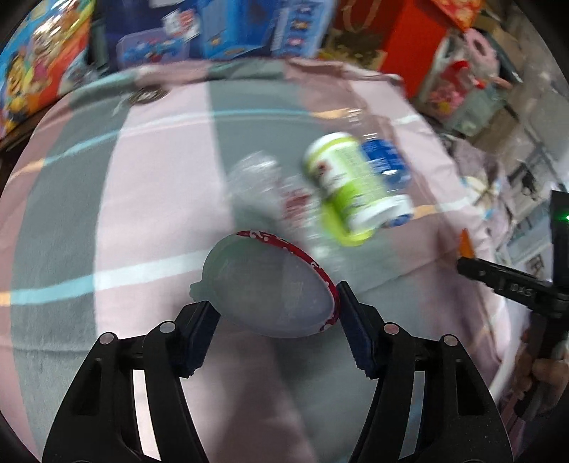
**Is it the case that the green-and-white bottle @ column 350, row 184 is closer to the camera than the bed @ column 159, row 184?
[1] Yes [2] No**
[1] Yes

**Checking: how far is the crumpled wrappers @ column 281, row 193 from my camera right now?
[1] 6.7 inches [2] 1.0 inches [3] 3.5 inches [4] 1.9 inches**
[1] 6.7 inches

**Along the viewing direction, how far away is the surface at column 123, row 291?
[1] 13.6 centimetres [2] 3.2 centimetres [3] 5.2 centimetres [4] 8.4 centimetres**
[1] 13.6 centimetres

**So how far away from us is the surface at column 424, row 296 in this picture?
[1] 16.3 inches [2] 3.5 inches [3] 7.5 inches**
[3] 7.5 inches

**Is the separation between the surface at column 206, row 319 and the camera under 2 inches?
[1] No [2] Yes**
[1] No

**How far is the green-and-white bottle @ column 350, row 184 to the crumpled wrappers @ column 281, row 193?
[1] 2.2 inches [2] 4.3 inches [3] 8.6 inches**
[1] 2.2 inches

